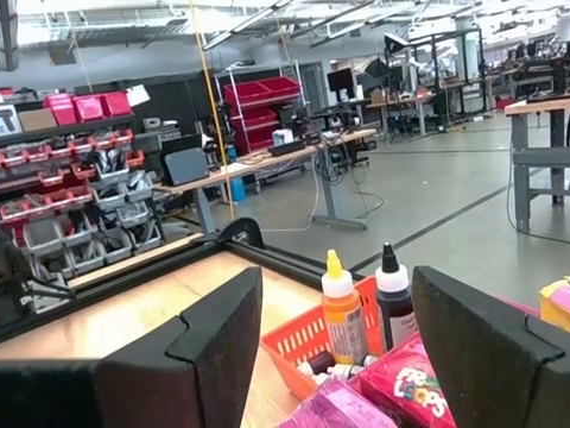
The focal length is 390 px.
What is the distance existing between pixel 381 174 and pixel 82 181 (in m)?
3.517

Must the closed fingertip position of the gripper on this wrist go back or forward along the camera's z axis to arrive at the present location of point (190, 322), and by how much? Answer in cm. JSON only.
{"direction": "back", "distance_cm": 3.7}

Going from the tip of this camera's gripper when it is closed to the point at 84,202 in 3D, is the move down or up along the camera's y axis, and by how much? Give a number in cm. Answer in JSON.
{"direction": "up", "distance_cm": 8.0}

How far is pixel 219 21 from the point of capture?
506.9 cm

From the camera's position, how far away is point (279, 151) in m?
2.796

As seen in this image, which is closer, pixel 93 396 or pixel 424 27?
pixel 93 396

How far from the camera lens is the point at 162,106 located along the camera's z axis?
4.833m

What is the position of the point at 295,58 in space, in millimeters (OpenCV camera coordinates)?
(152, -2245, 5560)

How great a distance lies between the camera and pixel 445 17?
5.290 metres

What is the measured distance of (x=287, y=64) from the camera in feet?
17.892

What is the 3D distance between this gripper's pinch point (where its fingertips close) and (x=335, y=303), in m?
0.239

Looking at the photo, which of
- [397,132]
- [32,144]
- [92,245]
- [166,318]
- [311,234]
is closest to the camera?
[166,318]

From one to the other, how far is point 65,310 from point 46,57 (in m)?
4.875

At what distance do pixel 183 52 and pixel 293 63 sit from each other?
1.506 metres

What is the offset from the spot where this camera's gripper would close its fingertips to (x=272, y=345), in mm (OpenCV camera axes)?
(-26, 101, 243)

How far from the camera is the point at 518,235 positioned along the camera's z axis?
7.952ft

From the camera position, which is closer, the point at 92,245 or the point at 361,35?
the point at 92,245

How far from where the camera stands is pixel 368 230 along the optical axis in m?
3.102

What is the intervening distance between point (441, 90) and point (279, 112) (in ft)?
8.087

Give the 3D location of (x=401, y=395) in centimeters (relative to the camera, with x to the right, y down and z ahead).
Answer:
(5.1, 7.9, 16.4)

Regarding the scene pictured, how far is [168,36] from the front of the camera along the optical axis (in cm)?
488.4

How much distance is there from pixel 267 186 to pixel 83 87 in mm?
2581

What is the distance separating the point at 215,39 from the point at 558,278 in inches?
190.38

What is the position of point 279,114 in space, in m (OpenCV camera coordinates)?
(-0.069, -1.391, 5.405)

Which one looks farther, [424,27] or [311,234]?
[424,27]

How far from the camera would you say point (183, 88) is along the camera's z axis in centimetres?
493.0

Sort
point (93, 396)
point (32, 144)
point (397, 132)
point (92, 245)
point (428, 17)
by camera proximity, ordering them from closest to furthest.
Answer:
point (93, 396), point (32, 144), point (92, 245), point (428, 17), point (397, 132)
